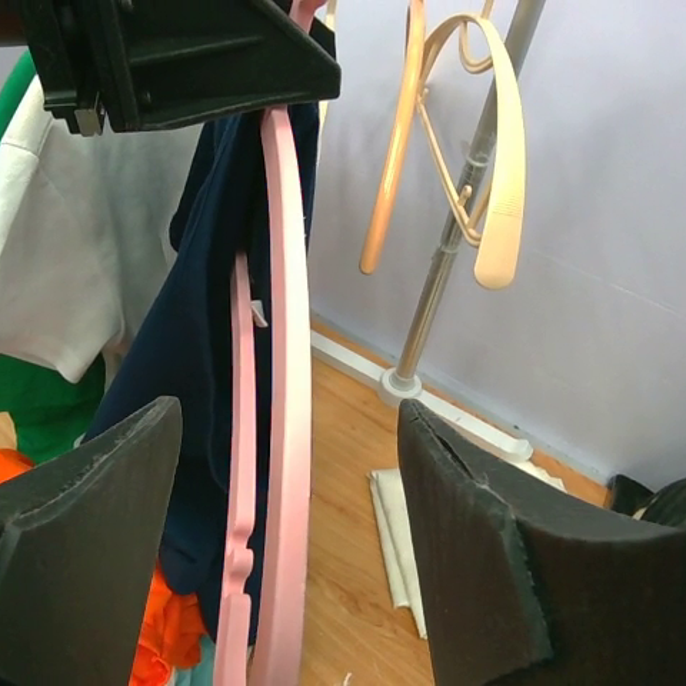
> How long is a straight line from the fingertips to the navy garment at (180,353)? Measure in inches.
6.5 inches.
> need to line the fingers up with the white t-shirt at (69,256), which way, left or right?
Left.
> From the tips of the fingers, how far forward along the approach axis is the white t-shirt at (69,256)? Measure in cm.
20.3 centimeters.
